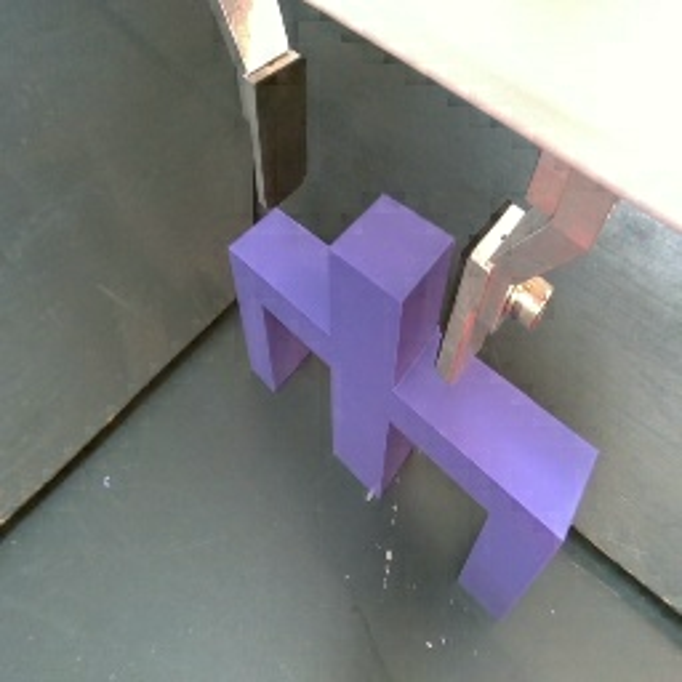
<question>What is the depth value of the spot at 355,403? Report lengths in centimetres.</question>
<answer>The camera is 17.3 centimetres from the spot at 355,403.</answer>
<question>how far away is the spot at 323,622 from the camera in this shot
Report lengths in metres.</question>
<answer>About 0.174 metres.</answer>
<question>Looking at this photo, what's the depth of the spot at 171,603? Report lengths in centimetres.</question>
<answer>Depth: 17.8 centimetres.</answer>
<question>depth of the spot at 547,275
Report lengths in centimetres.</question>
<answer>About 19.2 centimetres.</answer>
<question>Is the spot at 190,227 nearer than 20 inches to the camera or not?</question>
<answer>Yep</answer>
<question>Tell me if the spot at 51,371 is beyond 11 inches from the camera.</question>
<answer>Nope</answer>
